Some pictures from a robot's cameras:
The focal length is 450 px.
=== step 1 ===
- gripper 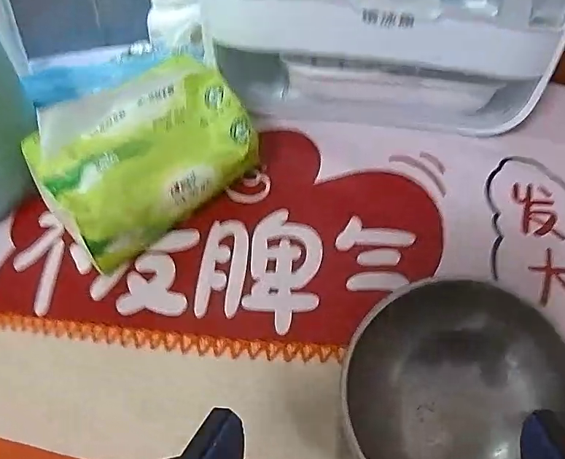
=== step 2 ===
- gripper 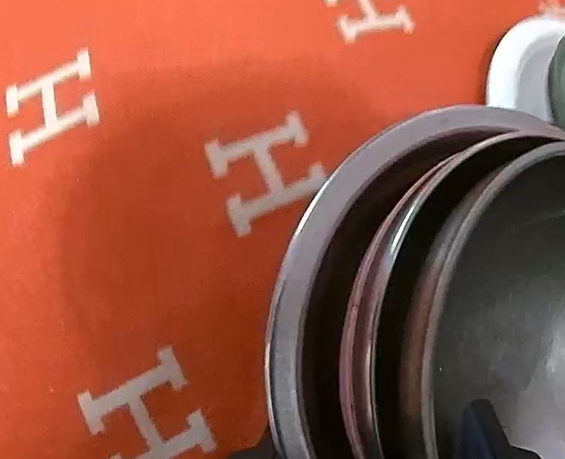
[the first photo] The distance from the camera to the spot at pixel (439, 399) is 178 mm.
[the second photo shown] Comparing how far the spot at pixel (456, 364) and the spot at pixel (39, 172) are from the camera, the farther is the spot at pixel (39, 172).
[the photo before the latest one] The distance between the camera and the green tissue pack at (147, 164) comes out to 248 mm.
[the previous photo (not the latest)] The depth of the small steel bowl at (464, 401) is 177 mm.
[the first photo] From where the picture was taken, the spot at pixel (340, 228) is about 280 mm away.
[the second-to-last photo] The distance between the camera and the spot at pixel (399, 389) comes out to 175 mm.
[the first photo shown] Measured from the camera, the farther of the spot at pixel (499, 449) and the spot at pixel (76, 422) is the spot at pixel (76, 422).
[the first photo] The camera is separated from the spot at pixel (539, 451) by 84 mm.
